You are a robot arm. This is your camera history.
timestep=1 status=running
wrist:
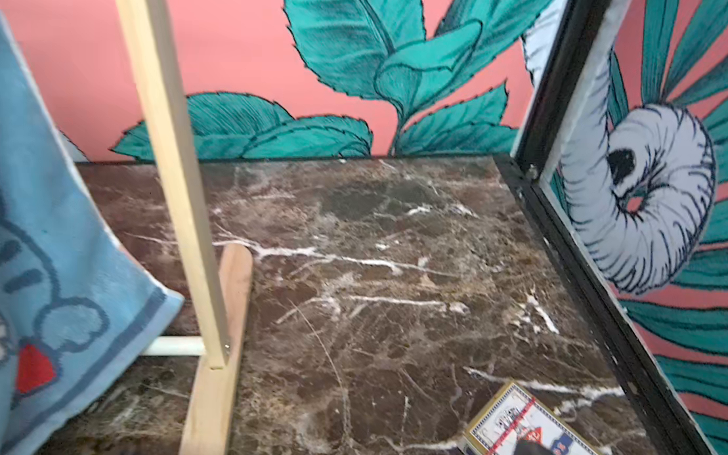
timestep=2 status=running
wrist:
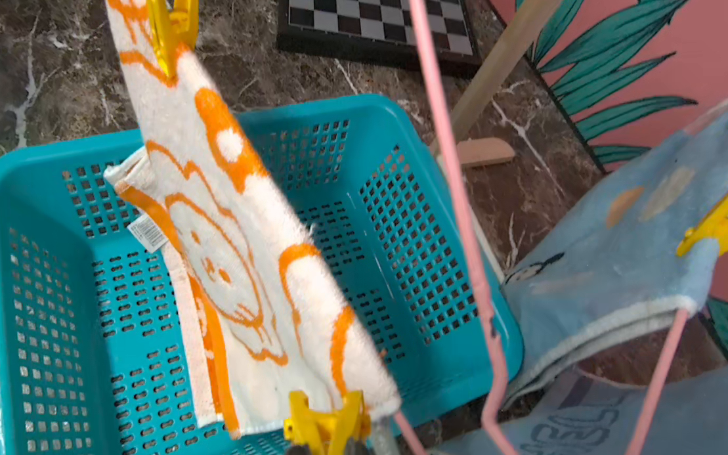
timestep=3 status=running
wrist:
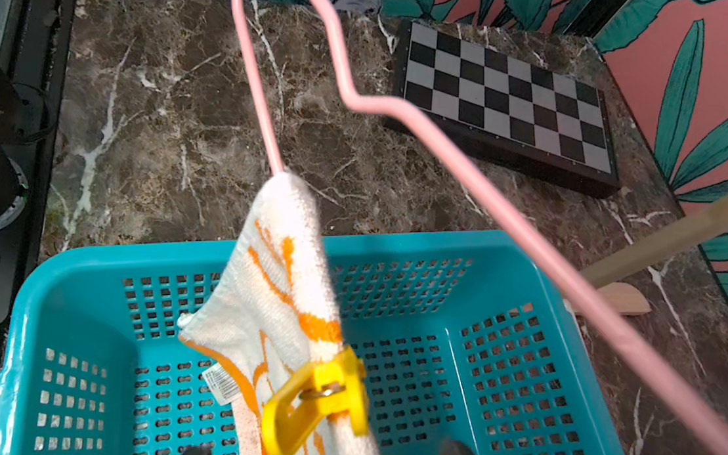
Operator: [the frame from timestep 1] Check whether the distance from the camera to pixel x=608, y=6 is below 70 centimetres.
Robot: Yes
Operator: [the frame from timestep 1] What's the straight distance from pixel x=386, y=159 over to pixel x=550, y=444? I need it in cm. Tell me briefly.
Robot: Around 33.4 centimetres, point to point.
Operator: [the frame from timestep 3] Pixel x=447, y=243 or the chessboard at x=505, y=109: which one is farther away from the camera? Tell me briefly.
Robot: The chessboard at x=505, y=109 is more distant.
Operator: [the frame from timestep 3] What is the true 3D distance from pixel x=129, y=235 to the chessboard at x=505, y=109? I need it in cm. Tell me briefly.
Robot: My estimate is 41.8 centimetres.
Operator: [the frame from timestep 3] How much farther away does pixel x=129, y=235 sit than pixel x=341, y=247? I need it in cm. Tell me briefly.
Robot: 5.9 centimetres farther.
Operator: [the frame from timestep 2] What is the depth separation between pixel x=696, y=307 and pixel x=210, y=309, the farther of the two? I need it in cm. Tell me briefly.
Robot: I'd say 14.9 centimetres.
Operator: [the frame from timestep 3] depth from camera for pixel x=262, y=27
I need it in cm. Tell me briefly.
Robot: I'd say 49.7 centimetres.
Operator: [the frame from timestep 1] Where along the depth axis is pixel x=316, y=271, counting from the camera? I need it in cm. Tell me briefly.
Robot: Pixel x=316, y=271 sits about 40.8 centimetres away.
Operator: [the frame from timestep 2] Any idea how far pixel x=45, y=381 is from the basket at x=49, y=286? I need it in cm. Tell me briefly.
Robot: They're about 7.2 centimetres apart.
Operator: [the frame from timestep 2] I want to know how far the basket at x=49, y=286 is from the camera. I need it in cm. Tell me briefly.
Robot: Close to 31.4 centimetres.
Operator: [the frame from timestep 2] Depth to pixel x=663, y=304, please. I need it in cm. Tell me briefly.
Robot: I'd estimate 22.6 centimetres.
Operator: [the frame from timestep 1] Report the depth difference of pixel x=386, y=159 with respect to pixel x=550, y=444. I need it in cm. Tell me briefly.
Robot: Roughly 24.6 centimetres.
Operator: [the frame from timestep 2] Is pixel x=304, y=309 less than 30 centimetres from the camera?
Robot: Yes
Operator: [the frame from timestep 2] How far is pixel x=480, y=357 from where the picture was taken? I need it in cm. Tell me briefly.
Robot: It's about 35.9 centimetres away.
